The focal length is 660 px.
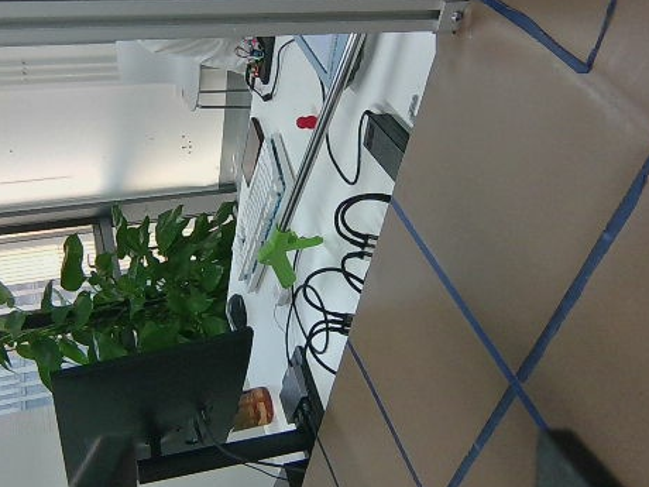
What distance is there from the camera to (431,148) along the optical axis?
0.619 m

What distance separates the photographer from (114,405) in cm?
105.6

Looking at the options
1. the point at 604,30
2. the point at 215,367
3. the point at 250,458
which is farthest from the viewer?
the point at 250,458

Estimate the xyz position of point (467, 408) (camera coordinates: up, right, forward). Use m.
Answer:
(-0.153, 0.132, 0.629)

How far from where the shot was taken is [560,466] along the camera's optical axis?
137 millimetres

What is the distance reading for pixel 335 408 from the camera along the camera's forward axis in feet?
3.099

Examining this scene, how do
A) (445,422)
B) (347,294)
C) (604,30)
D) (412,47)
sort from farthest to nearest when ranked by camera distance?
(347,294) > (412,47) > (445,422) > (604,30)

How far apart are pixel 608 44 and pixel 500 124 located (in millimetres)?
118

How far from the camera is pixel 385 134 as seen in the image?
794 millimetres

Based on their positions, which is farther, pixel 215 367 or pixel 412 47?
pixel 215 367

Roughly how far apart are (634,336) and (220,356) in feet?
2.458

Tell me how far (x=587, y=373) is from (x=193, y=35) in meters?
0.366

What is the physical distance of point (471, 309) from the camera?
59.8 cm

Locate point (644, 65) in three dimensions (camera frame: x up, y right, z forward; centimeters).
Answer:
(10.6, 18.9, 39.6)

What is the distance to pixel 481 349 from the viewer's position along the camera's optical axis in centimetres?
59.3

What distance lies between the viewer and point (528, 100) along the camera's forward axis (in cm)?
49.0

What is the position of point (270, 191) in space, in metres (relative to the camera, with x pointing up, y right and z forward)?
(0.098, -0.102, 1.229)

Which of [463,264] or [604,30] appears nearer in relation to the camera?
[604,30]

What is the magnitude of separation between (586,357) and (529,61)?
215mm

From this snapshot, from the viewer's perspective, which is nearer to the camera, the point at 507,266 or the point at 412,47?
the point at 507,266

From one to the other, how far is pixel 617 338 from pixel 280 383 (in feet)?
3.466

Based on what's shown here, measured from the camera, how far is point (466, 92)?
21.86 inches

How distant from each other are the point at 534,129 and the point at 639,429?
0.215m
